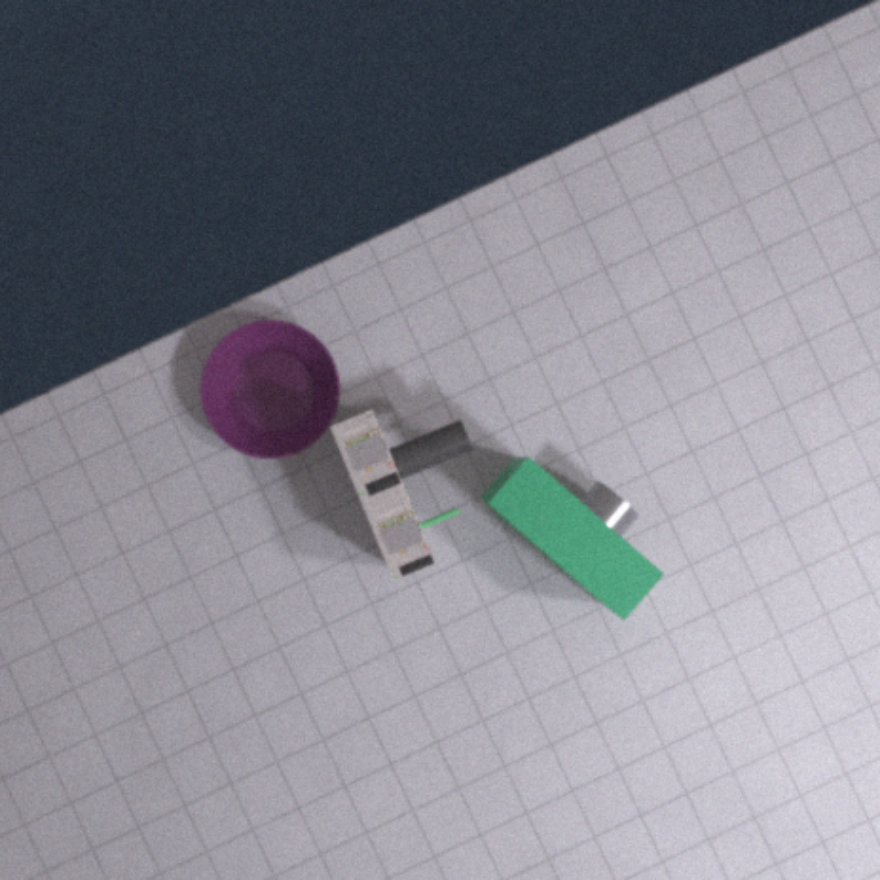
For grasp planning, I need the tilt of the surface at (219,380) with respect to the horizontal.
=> 53°.
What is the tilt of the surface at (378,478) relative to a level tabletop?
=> 0°.
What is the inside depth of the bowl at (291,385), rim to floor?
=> 2.5 centimetres.
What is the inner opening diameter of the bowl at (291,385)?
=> 9.4 centimetres.
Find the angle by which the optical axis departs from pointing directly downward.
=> 2°.
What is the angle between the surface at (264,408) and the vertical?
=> 90°.
